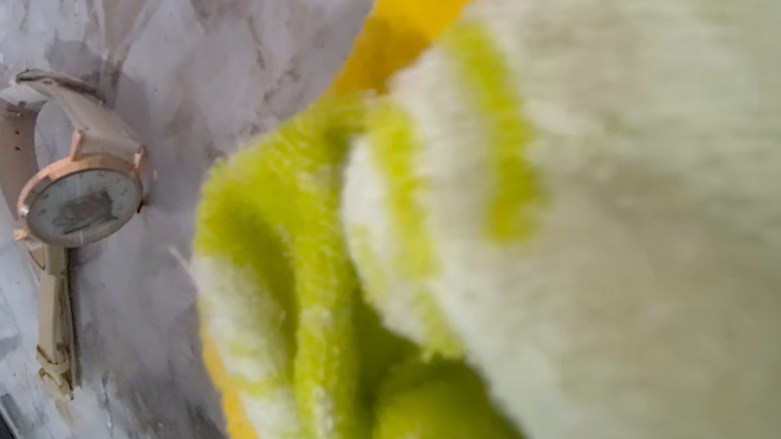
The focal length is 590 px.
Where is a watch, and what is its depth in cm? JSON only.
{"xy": [77, 197], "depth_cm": 16.3}
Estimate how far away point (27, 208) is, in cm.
15.7
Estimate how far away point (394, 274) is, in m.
0.07
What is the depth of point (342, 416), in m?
0.08
